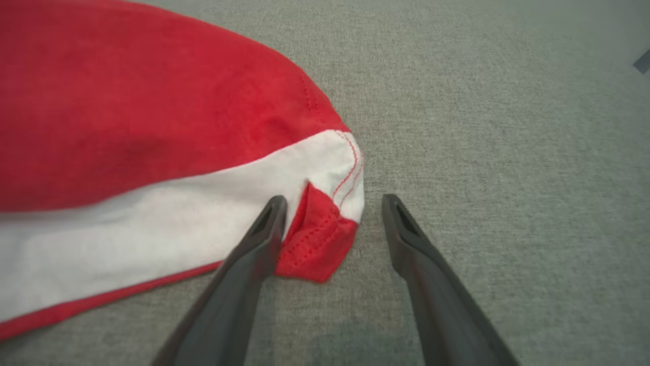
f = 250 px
Is the surface at x=301, y=39 set back farther from the camera than the surface at x=152, y=338?
Yes
If I'm looking through this camera, how far away is the surface at x=367, y=345, in cm?
7.7 centimetres
Looking at this photo, what's the depth of the surface at x=250, y=298, in cm?
7.0 centimetres
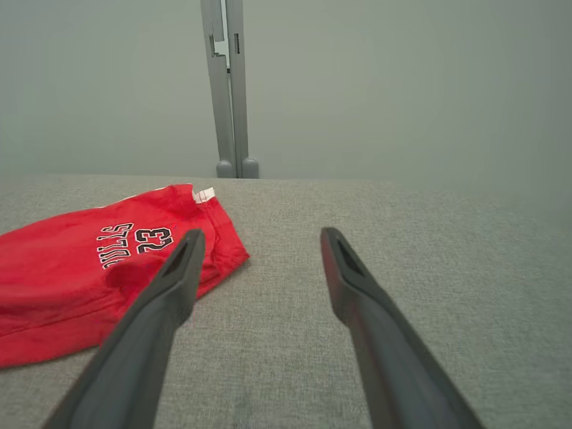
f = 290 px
Is the surface at x=30, y=311 set back farther from the camera than the surface at x=189, y=220?
No
If I'm looking through this camera, how far away is the surface at x=74, y=117, in cm?
60.9 centimetres
Looking at this photo, what's the depth of the surface at x=348, y=361, in cm?
18.2 centimetres
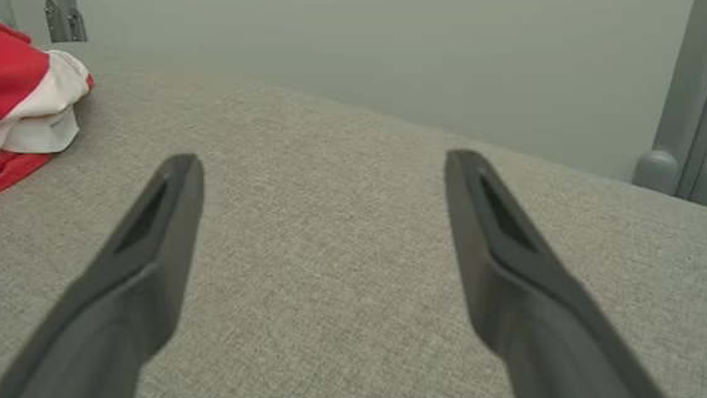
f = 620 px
Is the surface at x=693, y=131 set back farther from the camera than the surface at x=19, y=207?
Yes
If I'm looking through this camera, how far away is the surface at x=198, y=104, in cm?
44.0 centimetres
Looking at this photo, what's the depth of the surface at x=473, y=54, in cm?
69.0 centimetres
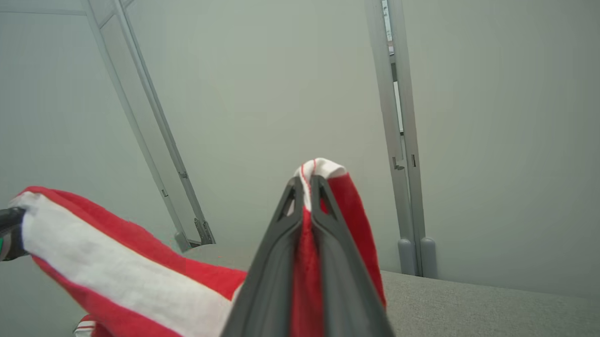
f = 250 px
Is the surface at x=580, y=208 set back farther from the camera than the surface at x=107, y=153?
No
If I'm looking through this camera, how far away is the surface at x=421, y=206, in cm?
67.5 centimetres
Looking at this photo, what's the depth of the surface at x=124, y=209, in cm?
97.9 centimetres
